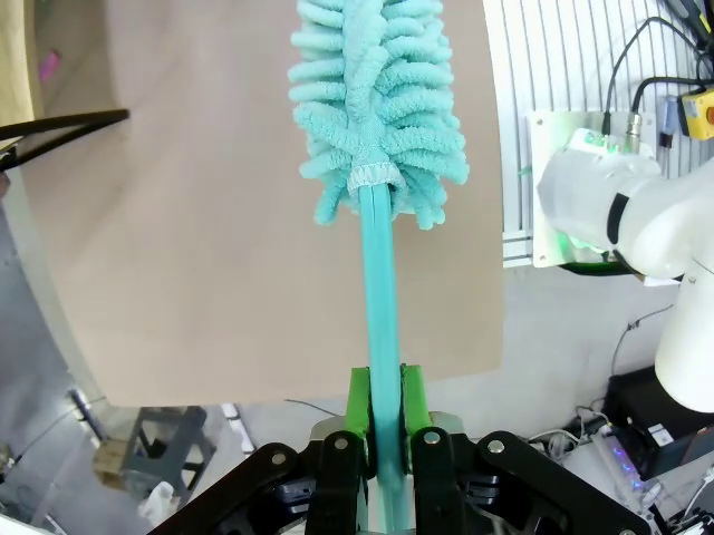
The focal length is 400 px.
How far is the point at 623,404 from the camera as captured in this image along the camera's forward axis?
4.840ft

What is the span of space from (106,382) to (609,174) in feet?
2.480

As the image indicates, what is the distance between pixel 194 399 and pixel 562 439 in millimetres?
1796

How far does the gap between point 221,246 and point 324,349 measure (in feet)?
0.576

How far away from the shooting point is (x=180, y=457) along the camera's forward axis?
56.72 inches

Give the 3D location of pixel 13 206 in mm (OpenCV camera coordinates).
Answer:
(-1450, -283, 1225)

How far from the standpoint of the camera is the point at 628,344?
150.6cm

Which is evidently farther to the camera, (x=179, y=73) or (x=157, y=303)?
(x=157, y=303)

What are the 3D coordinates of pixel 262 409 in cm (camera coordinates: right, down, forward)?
(-42.6, 58.6, 165.6)

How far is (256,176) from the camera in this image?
16.10 inches

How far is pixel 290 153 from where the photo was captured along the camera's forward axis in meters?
0.400

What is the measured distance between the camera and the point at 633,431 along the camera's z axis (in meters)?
1.381

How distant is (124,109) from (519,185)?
1.730 feet

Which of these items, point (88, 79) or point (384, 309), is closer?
point (384, 309)

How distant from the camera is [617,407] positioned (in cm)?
152.3

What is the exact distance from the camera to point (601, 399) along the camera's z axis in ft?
5.332

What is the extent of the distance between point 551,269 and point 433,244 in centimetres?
110.7

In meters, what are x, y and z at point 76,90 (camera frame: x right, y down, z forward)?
(-0.336, -0.217, 0.358)

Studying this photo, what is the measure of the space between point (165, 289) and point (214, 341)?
0.091 meters

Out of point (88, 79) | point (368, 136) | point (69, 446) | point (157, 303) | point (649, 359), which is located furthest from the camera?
point (69, 446)

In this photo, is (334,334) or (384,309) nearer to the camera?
(384,309)

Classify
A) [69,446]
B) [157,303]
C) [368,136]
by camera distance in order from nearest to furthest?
1. [368,136]
2. [157,303]
3. [69,446]

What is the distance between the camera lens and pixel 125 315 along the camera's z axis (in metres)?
0.474
